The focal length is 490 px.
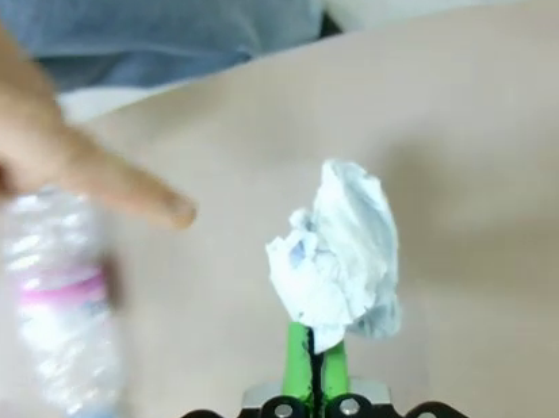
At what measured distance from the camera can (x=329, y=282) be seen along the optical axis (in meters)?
0.14

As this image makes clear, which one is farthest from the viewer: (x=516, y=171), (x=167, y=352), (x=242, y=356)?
(x=167, y=352)

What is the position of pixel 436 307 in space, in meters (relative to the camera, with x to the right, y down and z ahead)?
(0.067, 0.042, 0.204)

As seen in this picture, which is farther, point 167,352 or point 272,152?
point 167,352

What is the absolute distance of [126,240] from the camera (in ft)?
0.89

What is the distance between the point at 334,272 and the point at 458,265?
8.5 cm

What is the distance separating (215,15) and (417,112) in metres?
0.53

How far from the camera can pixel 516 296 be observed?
18.8cm

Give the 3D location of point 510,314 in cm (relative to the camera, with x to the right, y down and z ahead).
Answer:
(9.7, 4.3, 19.0)

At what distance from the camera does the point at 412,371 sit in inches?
8.42

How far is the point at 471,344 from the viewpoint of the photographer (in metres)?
0.20

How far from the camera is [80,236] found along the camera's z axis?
0.26m

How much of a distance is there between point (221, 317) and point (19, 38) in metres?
0.34

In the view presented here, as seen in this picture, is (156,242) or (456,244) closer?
(456,244)

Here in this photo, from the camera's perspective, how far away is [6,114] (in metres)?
0.14

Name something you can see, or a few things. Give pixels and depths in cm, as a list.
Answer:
- table (523, 161): 17.7 cm
- crumpled white paper ball (339, 249): 13.8 cm

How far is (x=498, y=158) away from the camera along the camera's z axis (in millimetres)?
181

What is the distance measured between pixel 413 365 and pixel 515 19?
0.505 ft
